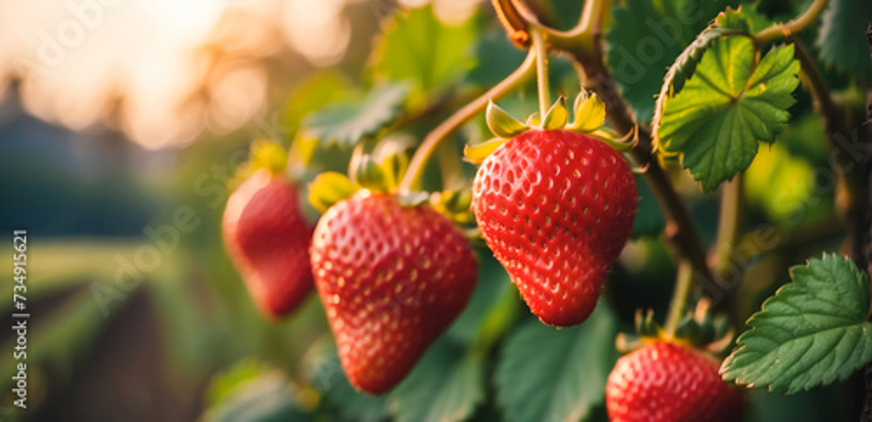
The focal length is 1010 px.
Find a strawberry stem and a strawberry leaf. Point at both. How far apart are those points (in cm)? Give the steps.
Strawberry stem: pixel (463, 119), depth ≈ 21.9 cm
Strawberry leaf: pixel (729, 108), depth ≈ 18.2 cm
Gap in the image plane ≈ 4.7 cm
Depth gap = 21.9 - 18.2 = 3.7 cm
Straight-line distance = sqrt(gap in the image plane^2 + depth gap^2) = sqrt(4.7^2 + 3.7^2) = 6.0 cm
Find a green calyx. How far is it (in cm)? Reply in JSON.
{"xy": [550, 122], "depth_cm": 19.7}
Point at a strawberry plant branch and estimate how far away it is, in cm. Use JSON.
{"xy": [654, 170], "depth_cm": 20.6}
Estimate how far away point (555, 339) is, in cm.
27.5
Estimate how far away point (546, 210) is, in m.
0.195
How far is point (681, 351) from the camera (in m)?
0.216
